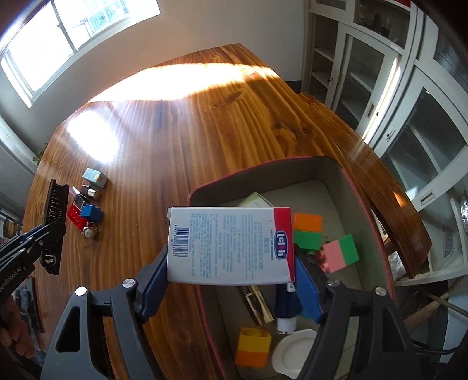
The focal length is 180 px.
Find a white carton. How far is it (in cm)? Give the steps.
Location: (215, 245)
Endpoints: (230, 207), (230, 284)
Size in the image = 284 - 207 = 77 px
Physical size ≈ 4.3 cm
Depth = focal length · physical size / size in the image = 180 · 4.3 / 77 = 10.1 cm
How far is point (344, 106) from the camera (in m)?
0.919
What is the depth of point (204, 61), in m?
0.452
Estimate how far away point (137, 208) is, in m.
0.251
